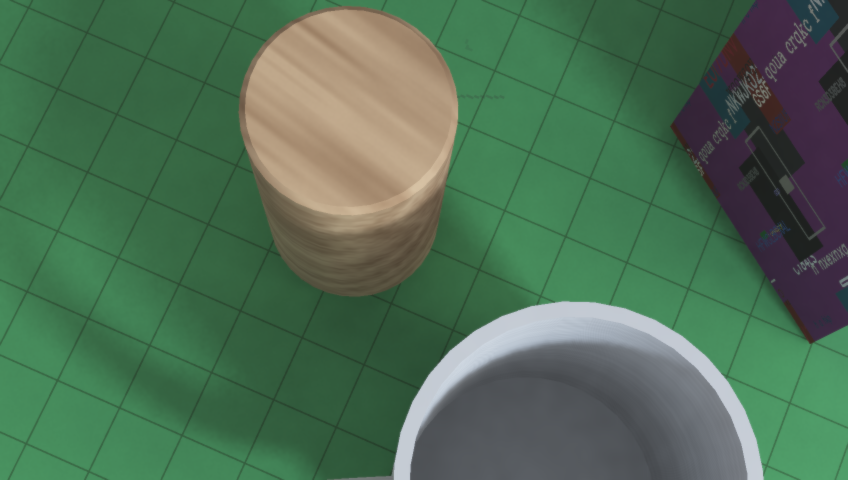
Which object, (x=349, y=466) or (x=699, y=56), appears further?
(x=699, y=56)

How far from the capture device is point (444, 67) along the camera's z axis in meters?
0.287

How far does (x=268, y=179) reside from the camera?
0.924 ft

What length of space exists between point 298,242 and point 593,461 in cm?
9.6

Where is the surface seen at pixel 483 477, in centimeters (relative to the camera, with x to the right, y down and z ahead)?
(1.5, 5.9, 35.4)

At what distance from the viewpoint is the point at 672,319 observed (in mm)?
369

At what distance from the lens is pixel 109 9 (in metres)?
0.382

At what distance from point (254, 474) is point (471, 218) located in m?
0.086

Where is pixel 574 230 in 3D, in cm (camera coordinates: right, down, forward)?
(3.9, -0.2, 37.3)

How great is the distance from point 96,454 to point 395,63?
0.447ft

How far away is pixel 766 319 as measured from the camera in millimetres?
370

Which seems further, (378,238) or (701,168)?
(701,168)

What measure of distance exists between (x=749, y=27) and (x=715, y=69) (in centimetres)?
2.9

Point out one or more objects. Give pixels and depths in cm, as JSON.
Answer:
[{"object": "cylinder", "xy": [350, 145], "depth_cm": 28.3}]

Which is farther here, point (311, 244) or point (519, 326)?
point (311, 244)

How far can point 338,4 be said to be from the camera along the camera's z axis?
15.15 inches

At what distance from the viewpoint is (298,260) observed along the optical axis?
343 mm

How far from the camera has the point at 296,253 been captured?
33.5 centimetres
